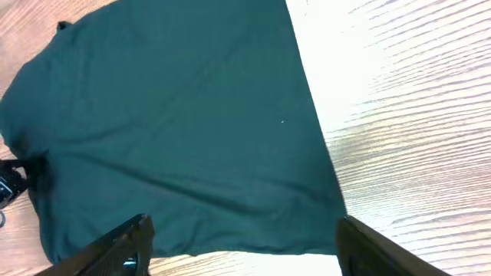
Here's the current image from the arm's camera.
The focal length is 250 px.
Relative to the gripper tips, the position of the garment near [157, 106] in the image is higher.
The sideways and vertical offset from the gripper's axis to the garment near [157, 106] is 147 mm to the left and 55 mm down.
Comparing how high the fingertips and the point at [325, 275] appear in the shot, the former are higher.
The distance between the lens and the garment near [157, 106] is 419 mm.
